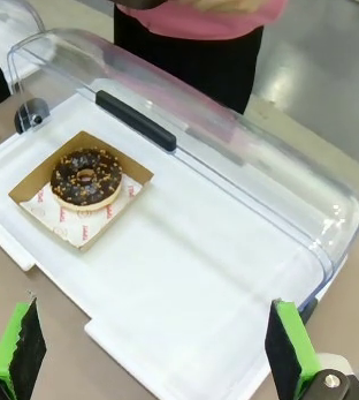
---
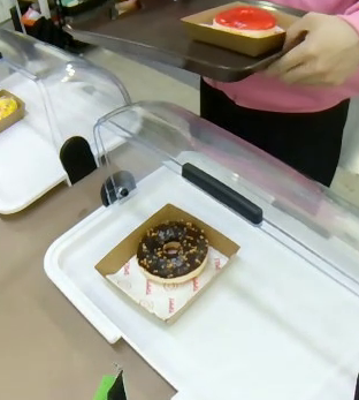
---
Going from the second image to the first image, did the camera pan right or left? right
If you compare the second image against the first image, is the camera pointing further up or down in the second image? up
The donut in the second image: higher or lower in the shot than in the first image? lower
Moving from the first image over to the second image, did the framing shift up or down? up
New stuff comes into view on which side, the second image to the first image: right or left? right
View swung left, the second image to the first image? no
